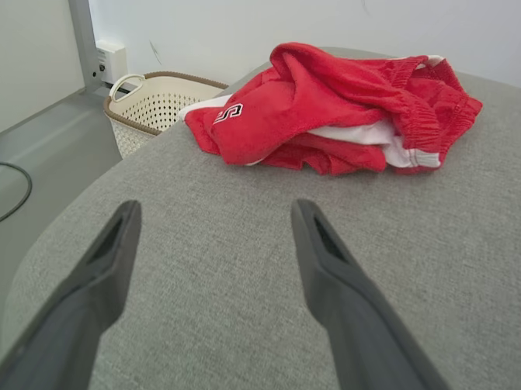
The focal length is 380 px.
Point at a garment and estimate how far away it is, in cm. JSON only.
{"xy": [335, 108], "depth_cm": 22.1}
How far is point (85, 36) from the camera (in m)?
0.795
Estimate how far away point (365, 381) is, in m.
0.064
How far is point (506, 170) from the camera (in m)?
0.253
